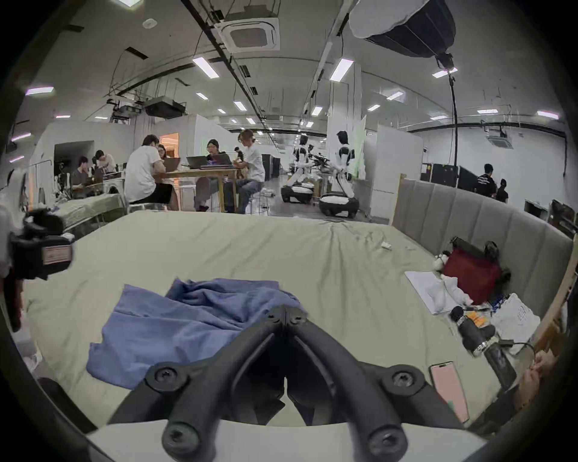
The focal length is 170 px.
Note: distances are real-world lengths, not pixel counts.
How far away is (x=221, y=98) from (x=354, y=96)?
528.3 cm

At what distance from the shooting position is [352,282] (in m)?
0.48

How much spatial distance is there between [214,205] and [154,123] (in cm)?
684.5

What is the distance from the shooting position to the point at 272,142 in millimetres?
7350

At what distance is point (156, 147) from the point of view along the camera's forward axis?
57.13 inches

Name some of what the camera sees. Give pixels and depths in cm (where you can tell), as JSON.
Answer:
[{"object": "phone", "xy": [448, 390]}, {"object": "dark red bag", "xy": [469, 274]}, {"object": "shirt", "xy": [175, 325], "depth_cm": 26.8}, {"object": "grey headboard", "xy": [469, 212]}]

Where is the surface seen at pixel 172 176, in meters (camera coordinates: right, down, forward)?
(-1.345, -0.632, 1.612)

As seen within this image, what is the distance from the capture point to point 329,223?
3.294 ft

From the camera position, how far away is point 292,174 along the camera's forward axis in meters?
3.79

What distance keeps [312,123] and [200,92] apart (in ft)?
16.67

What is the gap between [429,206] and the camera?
69.2 cm

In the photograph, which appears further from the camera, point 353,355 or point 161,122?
point 161,122

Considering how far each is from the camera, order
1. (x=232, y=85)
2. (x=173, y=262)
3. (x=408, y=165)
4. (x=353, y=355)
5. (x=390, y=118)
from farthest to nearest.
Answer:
(x=390, y=118) → (x=232, y=85) → (x=408, y=165) → (x=173, y=262) → (x=353, y=355)

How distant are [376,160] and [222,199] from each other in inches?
100.99

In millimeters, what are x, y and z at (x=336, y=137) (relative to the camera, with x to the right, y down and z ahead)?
(1607, -3165, 5115)

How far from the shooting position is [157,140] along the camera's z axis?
57.53 inches

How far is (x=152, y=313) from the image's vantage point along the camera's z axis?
0.911ft
